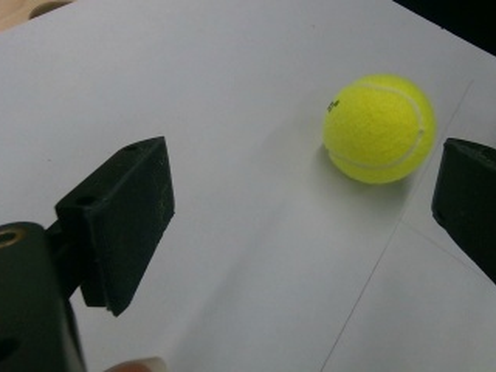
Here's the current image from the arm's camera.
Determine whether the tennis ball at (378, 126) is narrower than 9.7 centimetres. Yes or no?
Yes

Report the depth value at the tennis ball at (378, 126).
About 18.0 centimetres from the camera.

